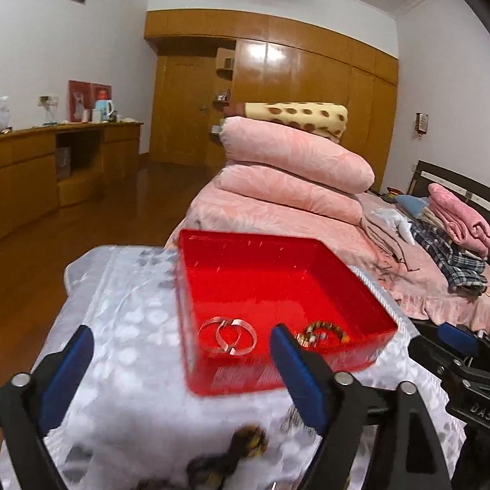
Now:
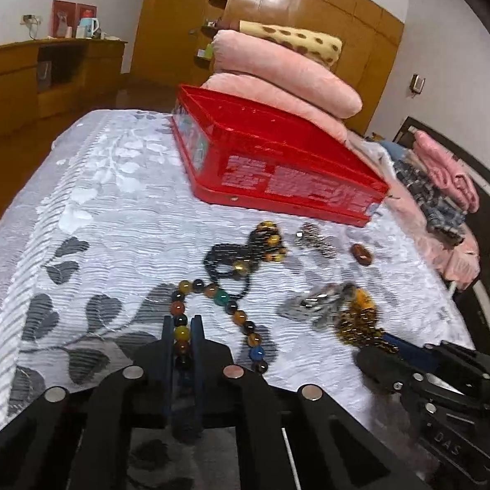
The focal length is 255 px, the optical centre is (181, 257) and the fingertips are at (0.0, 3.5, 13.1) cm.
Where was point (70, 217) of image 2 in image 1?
[76, 423]
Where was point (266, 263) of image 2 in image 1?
[245, 460]
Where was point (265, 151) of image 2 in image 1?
[251, 363]
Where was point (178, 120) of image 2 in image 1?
[180, 269]
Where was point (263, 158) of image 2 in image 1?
[250, 364]
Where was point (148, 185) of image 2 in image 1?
[144, 380]
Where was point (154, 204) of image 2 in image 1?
[148, 408]
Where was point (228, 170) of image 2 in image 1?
[217, 376]
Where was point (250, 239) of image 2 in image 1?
[230, 446]
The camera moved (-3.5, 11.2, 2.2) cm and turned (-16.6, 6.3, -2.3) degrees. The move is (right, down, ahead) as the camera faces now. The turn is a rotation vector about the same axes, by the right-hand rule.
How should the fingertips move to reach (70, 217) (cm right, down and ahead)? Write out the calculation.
Match in image 1: (76, 423)
Lens distortion: too large to triangulate
Depth by eye ≈ 16.7 cm
Right of the camera ≈ -7.9 cm
Down from the camera ≈ -2.8 cm
Offset = (right, down, depth) − fingertips = (-7.9, -2.8, 16.7) − (0.0, 3.5, 13.1) = (-7.9, -6.3, 3.6) cm
If I closed now, would that point be between the fingertips? no
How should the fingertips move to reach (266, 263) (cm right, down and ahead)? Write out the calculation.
Match in image 1: (245, 460)
Lens distortion: too large to triangulate
Depth by eye ≈ 17.8 cm
Right of the camera ≈ 6.2 cm
Down from the camera ≈ 0.4 cm
Offset = (right, down, depth) − fingertips = (6.2, 0.4, 17.8) − (0.0, 3.5, 13.1) = (6.2, -3.1, 4.7) cm
If I closed now, would that point be between the fingertips? no
